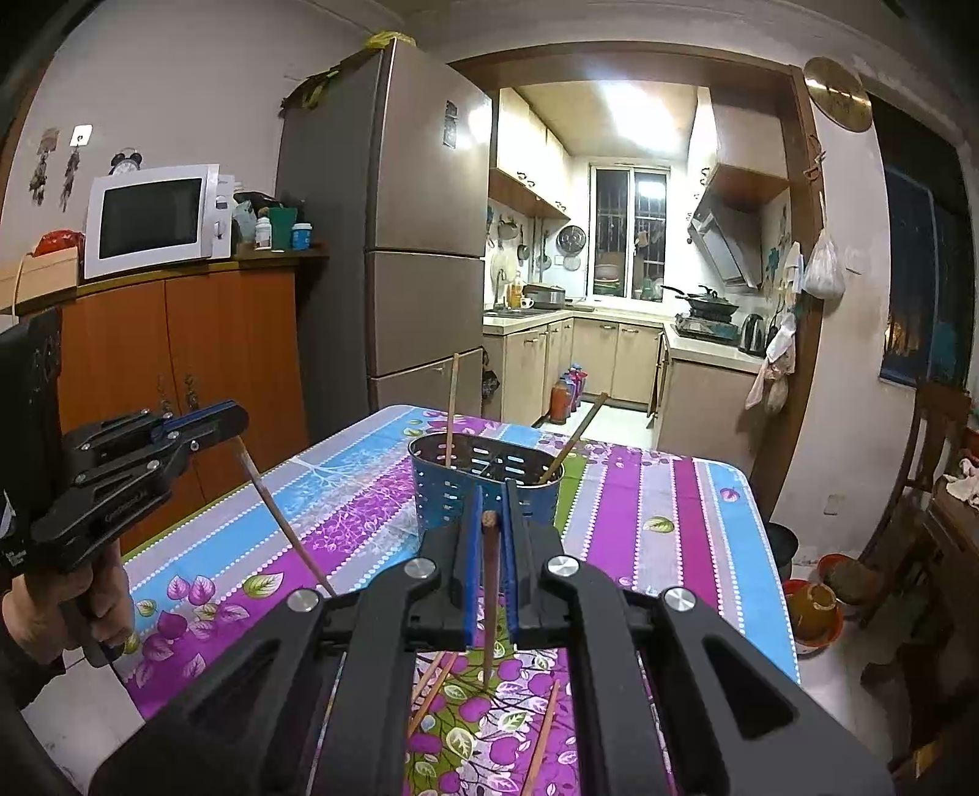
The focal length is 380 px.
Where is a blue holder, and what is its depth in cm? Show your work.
Position in the image: (481, 460)
Opposite edges: (414, 484), (562, 474)
Span in pixels = √((562 - 414)² + (484 - 474)²) = 148 px
Physical span ≈ 14.0 cm
Depth = focal length × physical span / span in pixels = 380 × 14.0 / 148 = 35.9 cm
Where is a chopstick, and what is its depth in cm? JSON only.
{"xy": [552, 468], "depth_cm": 31.9}
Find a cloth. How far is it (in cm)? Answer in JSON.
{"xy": [661, 520], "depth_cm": 46.6}
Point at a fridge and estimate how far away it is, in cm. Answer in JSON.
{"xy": [385, 167], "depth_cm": 81.9}
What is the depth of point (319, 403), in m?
1.144
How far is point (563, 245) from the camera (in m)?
3.296
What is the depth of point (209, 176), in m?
0.553
